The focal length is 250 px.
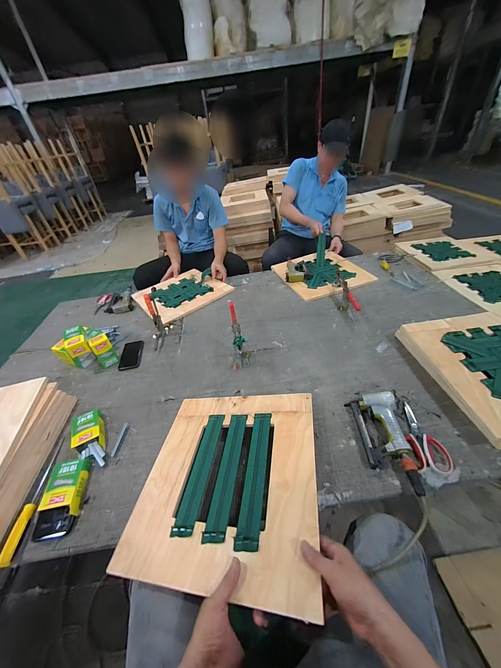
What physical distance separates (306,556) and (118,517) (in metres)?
0.438

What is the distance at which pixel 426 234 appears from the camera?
2147 millimetres

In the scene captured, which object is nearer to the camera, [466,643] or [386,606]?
[386,606]

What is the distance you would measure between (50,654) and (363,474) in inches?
43.88

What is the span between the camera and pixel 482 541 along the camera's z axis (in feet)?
2.759

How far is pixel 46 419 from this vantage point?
2.481 feet

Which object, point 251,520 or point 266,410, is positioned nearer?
point 251,520

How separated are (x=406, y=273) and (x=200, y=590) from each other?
142.7cm

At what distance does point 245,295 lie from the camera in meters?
1.294

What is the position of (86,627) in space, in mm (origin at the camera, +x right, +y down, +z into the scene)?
(-526, 942, 801)

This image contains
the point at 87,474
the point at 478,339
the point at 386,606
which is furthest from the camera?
the point at 478,339

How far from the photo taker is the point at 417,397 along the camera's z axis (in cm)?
72.2

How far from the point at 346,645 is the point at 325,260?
4.757 feet

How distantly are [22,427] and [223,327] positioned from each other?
723mm

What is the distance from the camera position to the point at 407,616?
1.392ft

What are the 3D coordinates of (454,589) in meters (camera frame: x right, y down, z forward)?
(0.624, 0.781, 0.762)

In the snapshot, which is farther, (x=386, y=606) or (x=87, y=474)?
(x=87, y=474)

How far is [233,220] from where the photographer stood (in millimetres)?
2128

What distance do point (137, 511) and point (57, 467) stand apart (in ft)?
0.994

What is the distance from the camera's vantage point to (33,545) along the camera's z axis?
0.552 metres

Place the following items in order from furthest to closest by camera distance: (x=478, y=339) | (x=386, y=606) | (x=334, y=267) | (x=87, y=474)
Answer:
(x=334, y=267) > (x=478, y=339) > (x=87, y=474) > (x=386, y=606)

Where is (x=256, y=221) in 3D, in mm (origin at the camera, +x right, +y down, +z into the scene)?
(51, -949, 2109)

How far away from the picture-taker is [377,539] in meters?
0.510
